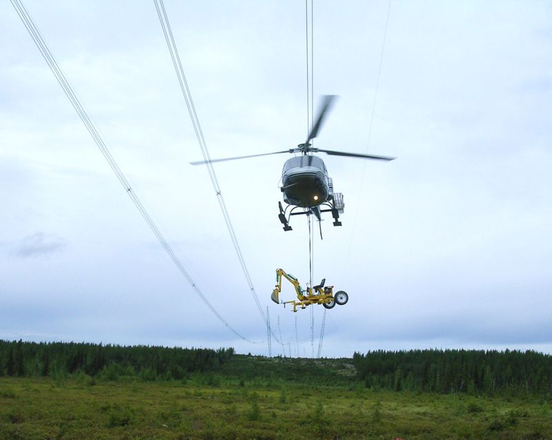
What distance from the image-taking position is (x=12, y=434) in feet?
76.6

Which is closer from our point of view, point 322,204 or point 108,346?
point 322,204

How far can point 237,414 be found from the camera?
28.4m

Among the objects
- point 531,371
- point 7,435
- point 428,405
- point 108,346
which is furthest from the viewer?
point 108,346

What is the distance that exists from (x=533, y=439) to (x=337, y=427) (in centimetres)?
753

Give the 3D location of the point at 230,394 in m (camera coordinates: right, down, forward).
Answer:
(-2.64, 10.14, 38.31)

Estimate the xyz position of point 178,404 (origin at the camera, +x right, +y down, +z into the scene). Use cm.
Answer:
(-467, 881, 3141)

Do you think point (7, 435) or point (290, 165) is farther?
point (290, 165)

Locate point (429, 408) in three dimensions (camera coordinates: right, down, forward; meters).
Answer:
(8.27, 10.15, 35.38)

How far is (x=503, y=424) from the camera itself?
2748 cm

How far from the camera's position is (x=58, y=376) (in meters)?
50.4

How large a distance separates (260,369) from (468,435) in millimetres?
45554

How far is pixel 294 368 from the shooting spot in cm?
6875

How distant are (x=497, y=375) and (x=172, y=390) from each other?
3166 centimetres

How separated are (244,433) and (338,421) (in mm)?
4971

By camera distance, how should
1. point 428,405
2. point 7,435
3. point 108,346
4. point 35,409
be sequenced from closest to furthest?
point 7,435 → point 35,409 → point 428,405 → point 108,346

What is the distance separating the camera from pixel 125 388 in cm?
4169

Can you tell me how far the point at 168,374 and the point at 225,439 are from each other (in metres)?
30.9

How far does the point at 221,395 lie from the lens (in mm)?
37469

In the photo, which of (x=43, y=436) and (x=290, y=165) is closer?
(x=43, y=436)

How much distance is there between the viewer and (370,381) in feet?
199

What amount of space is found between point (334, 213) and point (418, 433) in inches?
449

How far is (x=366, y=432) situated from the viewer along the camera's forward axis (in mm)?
25625
